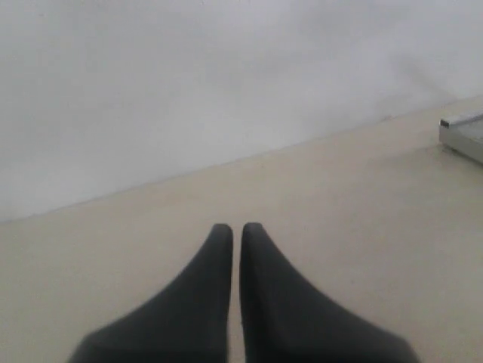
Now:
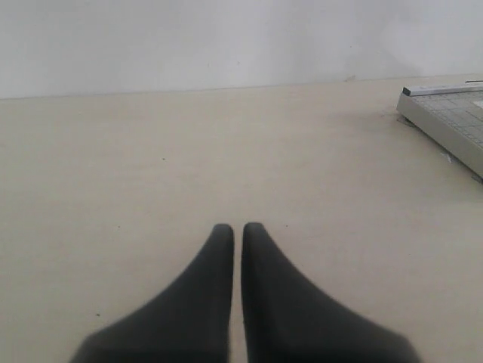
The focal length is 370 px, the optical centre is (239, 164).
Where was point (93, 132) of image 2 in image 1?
[158, 219]
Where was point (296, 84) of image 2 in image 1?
[333, 134]
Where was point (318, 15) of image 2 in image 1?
[340, 69]
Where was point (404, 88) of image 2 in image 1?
[442, 121]
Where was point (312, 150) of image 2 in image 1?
[361, 200]
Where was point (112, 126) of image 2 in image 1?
[173, 210]
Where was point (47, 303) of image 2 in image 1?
out of view
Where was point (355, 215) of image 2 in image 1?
[416, 262]
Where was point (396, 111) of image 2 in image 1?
[440, 142]
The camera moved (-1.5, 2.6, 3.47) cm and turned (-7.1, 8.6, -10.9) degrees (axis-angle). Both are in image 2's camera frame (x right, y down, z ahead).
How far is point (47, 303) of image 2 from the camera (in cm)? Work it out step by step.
In image 1: out of view, so can't triangulate
Depth ≈ 29.1 cm
